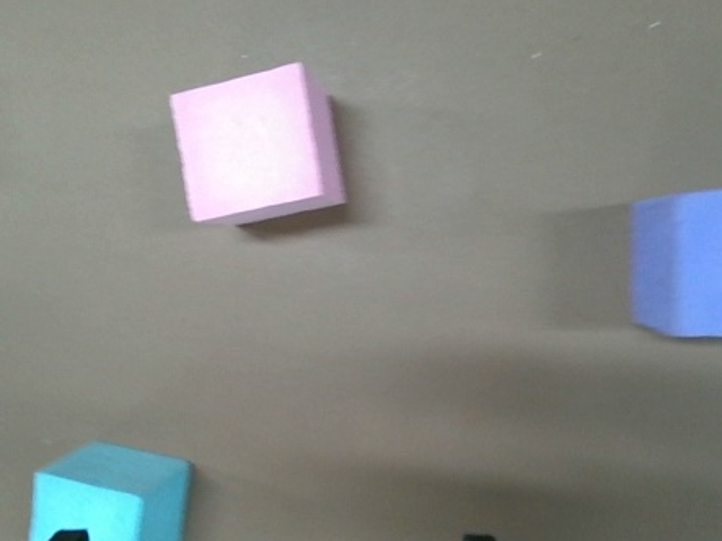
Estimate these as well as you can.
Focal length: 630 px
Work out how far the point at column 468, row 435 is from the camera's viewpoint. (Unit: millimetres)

That's 340 millimetres.

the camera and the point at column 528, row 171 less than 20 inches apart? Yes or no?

Yes

